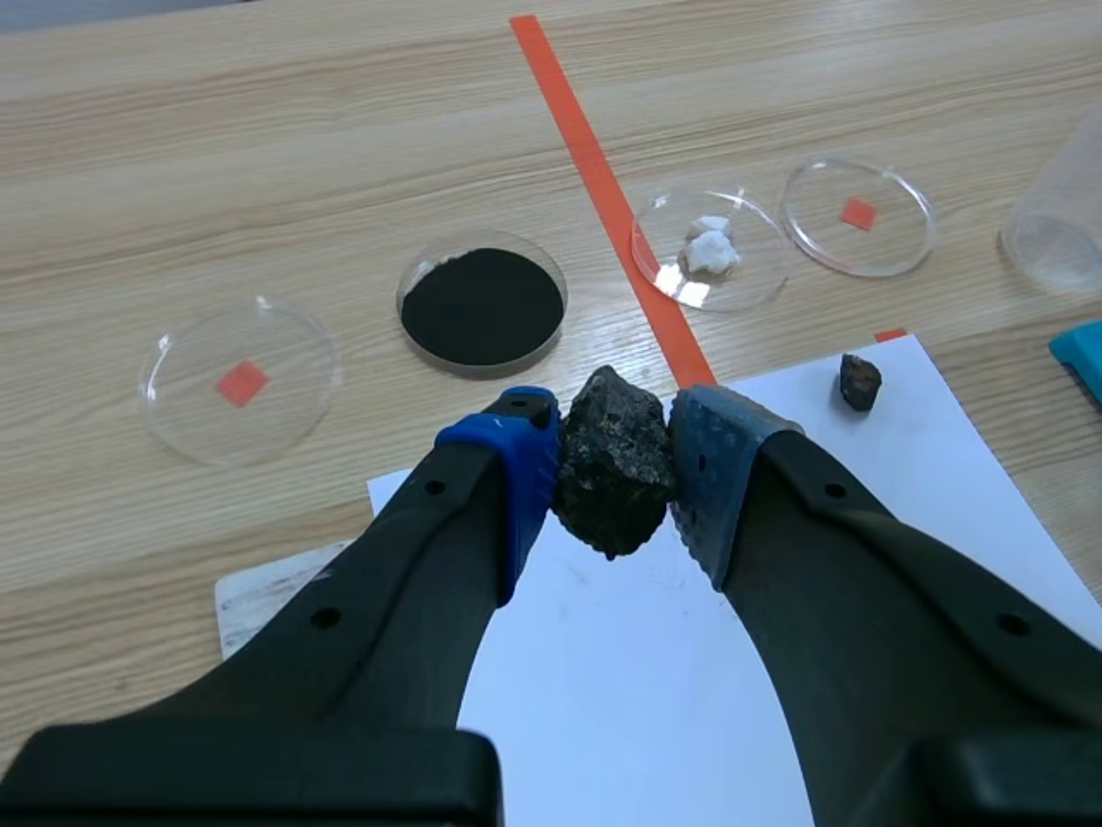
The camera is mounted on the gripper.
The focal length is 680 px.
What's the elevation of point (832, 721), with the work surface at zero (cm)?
about 18.5cm
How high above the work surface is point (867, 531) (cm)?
about 20.3cm
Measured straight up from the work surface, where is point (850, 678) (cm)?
about 19.2cm
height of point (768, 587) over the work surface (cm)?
about 17.7cm
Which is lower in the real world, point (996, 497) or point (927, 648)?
point (996, 497)
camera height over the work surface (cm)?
about 28.5cm
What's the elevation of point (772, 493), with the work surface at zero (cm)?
about 18.8cm
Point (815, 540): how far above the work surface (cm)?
about 19.5cm
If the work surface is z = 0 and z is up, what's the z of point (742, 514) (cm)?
about 17.7cm
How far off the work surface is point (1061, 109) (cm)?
about 0.0cm
